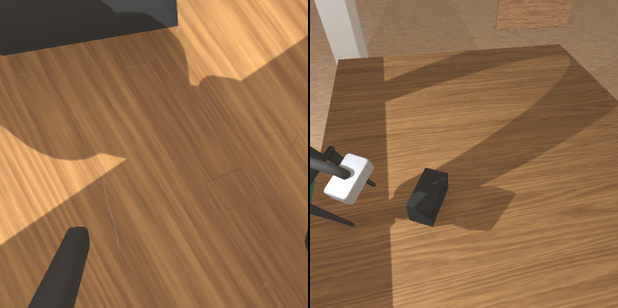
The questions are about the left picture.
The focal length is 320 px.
The distance between the lens and point <114, 101> is 6 inches.
Between point <21, 133> and point <177, 122>, the distance is 3 inches.
The camera is separated from point <307, 26> by 5 inches.
Looking at point <21, 133> and point <206, 33>, what sits nearer the lens is point <206, 33>.
Point <122, 86> lies at roughly 6 inches from the camera.
The segment joining point <186, 150> and point <206, 33> has a length of 2 inches.
Going straight from point <307, 26> to point <122, 86> covers 3 inches.
